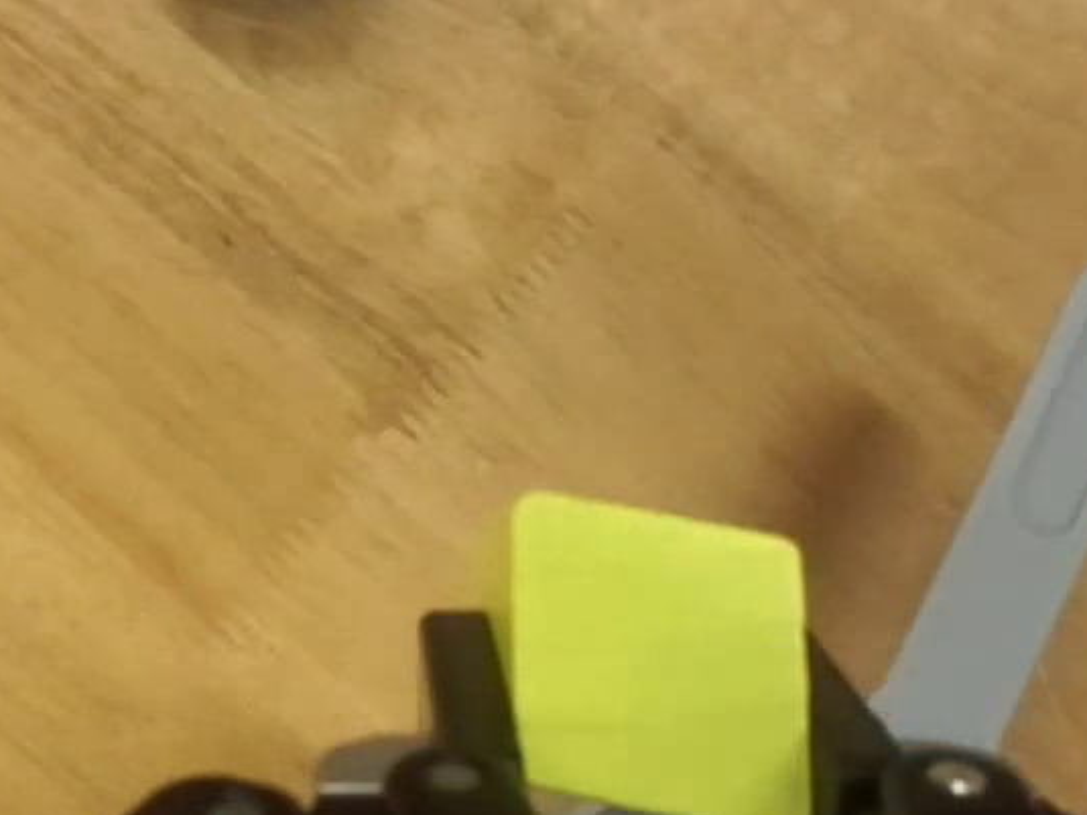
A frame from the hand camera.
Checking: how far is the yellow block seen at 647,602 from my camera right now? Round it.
Around 0.15 meters.
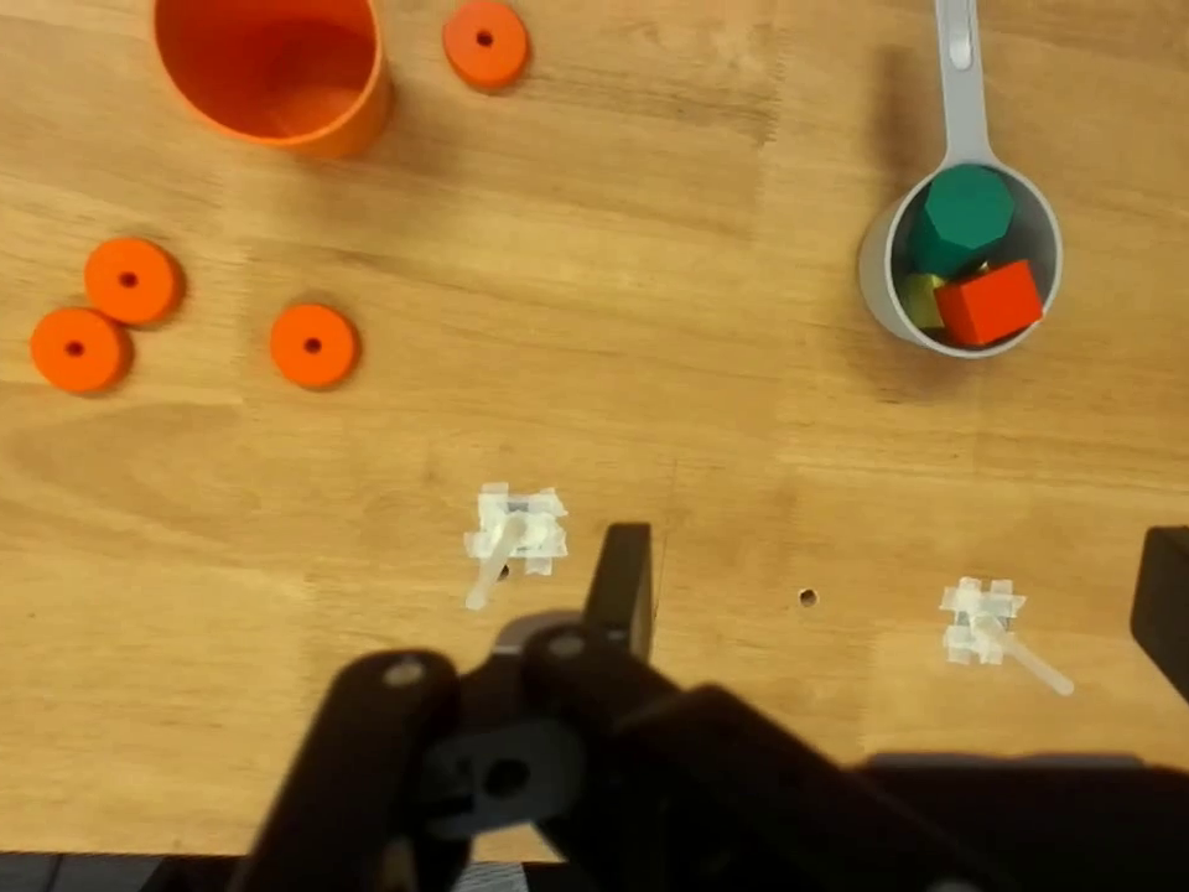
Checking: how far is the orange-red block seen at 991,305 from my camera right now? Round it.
Around 0.40 meters.
